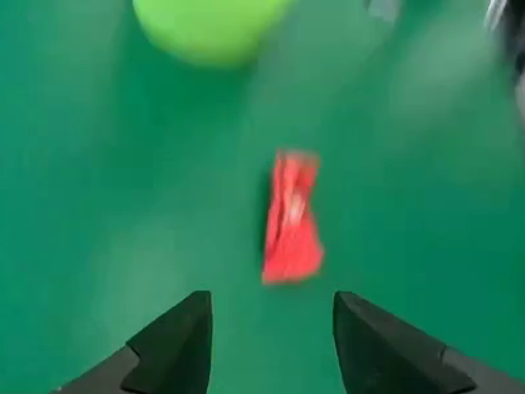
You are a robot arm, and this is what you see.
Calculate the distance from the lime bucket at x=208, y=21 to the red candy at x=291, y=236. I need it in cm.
15.2 centimeters
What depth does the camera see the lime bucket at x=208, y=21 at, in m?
0.279 meters
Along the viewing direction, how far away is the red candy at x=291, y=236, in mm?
276 millimeters
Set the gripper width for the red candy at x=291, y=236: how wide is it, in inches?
1.3 inches
